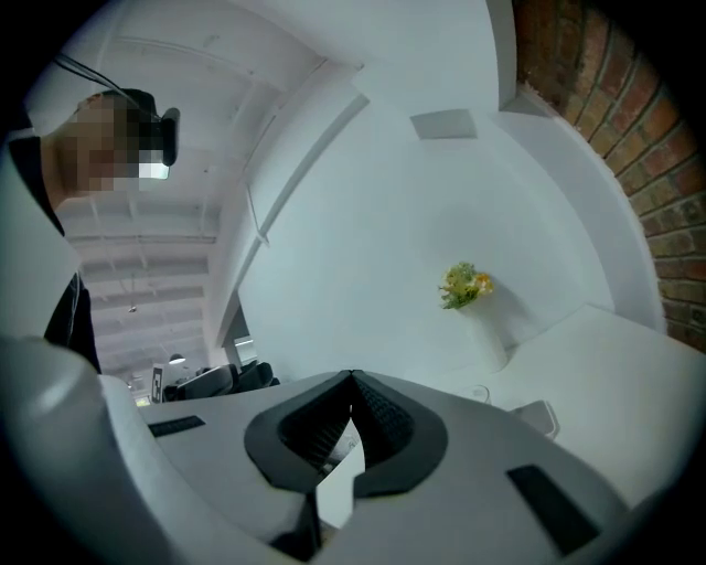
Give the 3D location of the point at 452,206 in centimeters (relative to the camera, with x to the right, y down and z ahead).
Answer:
(35.3, -27.9, 51.3)

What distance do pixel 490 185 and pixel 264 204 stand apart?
4.827 feet

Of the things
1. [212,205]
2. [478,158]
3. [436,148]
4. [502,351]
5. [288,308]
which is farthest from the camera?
[212,205]

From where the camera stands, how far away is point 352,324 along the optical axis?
82.1 cm

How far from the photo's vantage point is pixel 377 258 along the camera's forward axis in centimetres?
71.3

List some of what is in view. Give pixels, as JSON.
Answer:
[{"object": "cup", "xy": [477, 394]}]

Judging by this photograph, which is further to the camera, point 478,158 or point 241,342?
point 241,342

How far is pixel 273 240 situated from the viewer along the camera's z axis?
1230mm

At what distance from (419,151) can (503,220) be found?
42.4cm

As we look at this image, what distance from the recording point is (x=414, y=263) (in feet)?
2.034

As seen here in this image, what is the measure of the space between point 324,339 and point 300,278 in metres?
0.410

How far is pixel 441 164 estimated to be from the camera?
1.677ft

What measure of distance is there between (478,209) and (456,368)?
0.586 m

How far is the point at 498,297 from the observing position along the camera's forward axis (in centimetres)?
45.0

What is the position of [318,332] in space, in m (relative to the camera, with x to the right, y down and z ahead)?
(-0.219, 0.292, 0.979)

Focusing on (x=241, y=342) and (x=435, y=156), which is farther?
(x=241, y=342)

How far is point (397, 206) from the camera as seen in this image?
63.8cm

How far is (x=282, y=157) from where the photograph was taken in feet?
3.383
